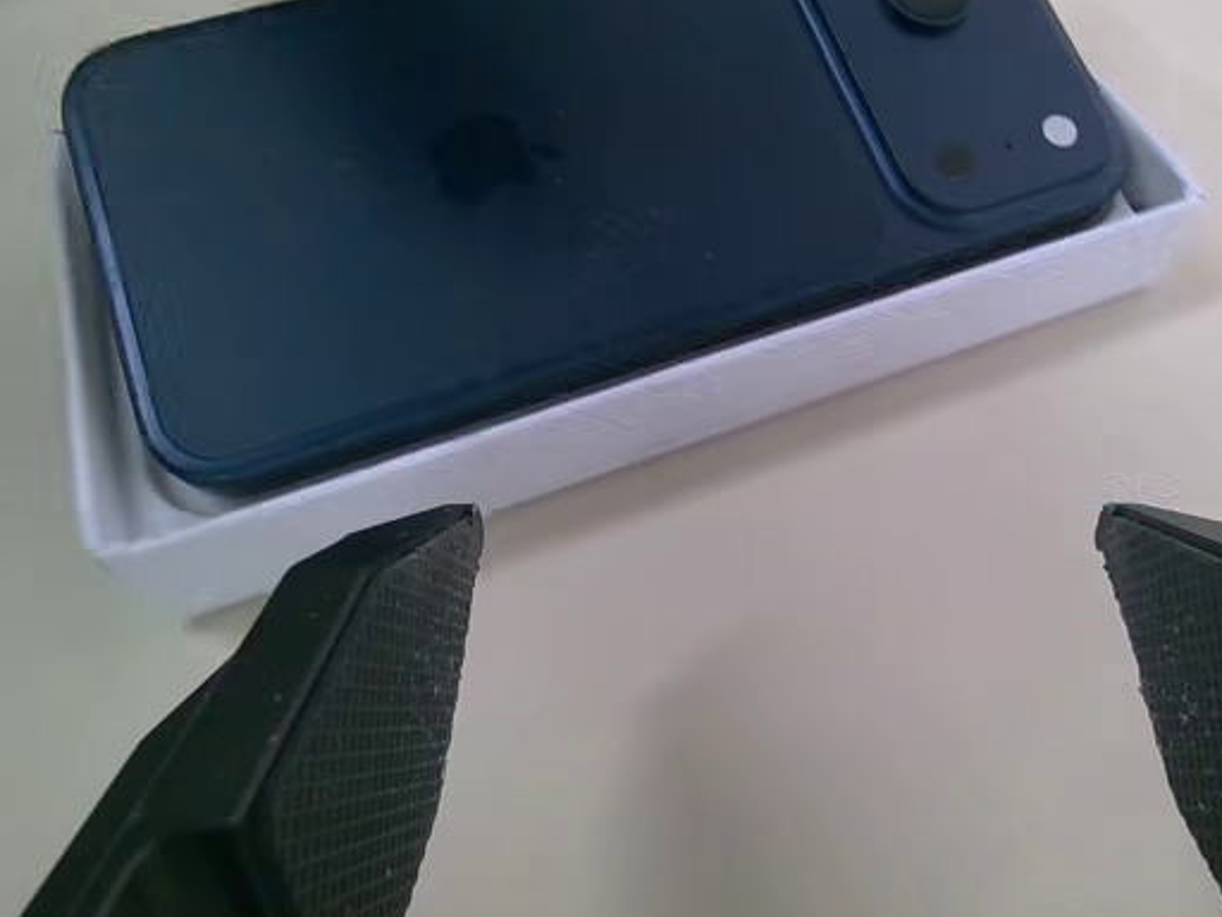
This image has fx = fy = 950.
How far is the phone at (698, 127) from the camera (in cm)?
16.1
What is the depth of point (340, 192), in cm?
14.7
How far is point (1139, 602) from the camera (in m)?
0.093
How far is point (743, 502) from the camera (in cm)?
15.7
